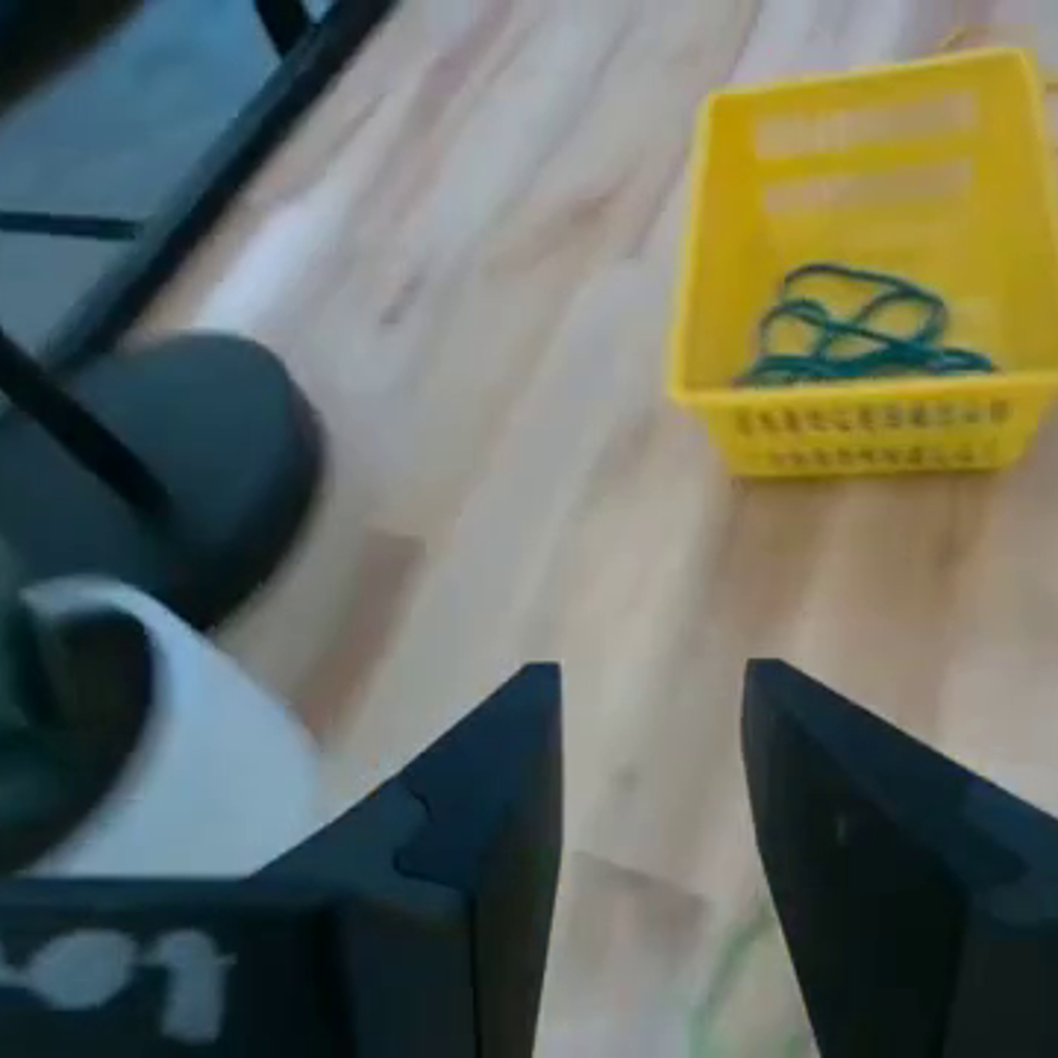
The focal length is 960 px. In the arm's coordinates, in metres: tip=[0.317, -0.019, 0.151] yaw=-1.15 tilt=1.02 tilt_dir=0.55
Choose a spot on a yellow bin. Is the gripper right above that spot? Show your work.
Yellow bin: at (877, 171)
Spot straight below the gripper: (755, 1007)
Offset right in the picture ≈ 0.082 m
Offset up in the picture ≈ 0.280 m
Picture right, in the arm's axes = (cos(yaw), sin(yaw)) = (cos(-1.15), sin(-1.15)) = (0.408, -0.913)
Picture up, in the arm's axes = (-sin(yaw), cos(yaw)) = (0.913, 0.408)
Move = offset right × picture right + offset up × picture up = 0.082 × (0.408, -0.913) + 0.280 × (0.913, 0.408) = (0.289, 0.039) m
Target = tip + move = (0.317, -0.019) + (0.289, 0.039) = (0.606, 0.020) m
Distance to move = √(0.289² + 0.039²) = 0.292 m
Lined up (within 0.02 m)? 0.292 ≥ 0.02, so no
